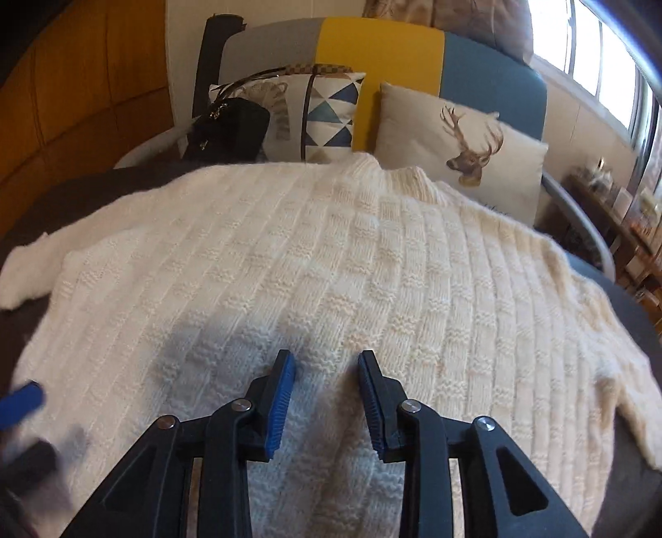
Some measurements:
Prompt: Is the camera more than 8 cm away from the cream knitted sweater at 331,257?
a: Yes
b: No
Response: a: Yes

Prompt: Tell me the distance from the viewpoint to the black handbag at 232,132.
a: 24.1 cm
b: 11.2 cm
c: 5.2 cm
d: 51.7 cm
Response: d: 51.7 cm

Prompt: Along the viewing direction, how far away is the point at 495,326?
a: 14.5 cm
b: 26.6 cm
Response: a: 14.5 cm

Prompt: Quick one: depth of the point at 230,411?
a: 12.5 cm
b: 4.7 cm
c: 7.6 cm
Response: c: 7.6 cm

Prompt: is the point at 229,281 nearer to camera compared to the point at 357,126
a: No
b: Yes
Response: b: Yes

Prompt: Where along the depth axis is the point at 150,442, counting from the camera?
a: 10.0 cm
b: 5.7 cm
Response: b: 5.7 cm

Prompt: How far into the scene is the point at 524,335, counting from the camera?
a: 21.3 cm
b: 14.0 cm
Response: b: 14.0 cm

